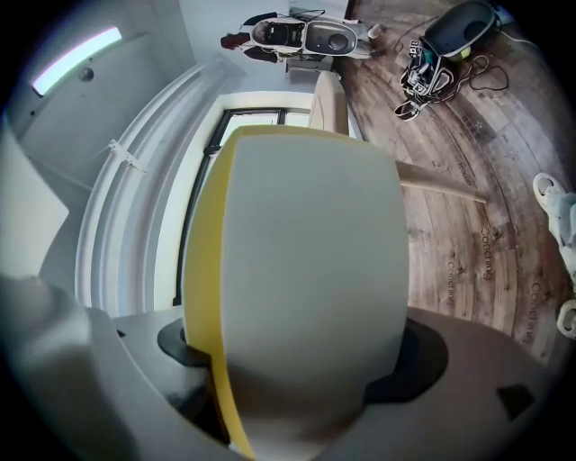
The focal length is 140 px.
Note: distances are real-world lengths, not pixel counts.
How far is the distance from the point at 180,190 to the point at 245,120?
53.66 inches

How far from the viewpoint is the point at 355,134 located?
1199 millimetres

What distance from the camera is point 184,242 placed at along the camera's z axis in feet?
3.71

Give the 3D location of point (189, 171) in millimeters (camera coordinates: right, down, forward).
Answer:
(-1038, -642, 1149)

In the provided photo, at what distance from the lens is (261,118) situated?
1574 mm

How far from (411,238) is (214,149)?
6.792ft

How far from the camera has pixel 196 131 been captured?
110.6cm

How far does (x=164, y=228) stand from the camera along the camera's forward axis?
89.4cm

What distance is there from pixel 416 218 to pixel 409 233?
0.354 feet

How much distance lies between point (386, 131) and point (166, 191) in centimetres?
195.1

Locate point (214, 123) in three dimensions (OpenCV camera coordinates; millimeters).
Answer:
(-1018, -1488, 1408)

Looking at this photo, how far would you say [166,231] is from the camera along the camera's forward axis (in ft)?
3.05

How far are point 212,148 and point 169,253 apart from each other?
126.9cm

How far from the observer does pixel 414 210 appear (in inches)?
26.10

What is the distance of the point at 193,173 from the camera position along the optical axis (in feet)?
4.04

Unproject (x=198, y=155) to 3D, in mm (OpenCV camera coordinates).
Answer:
(-1038, -890, 1251)

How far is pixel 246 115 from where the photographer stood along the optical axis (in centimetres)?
158.0
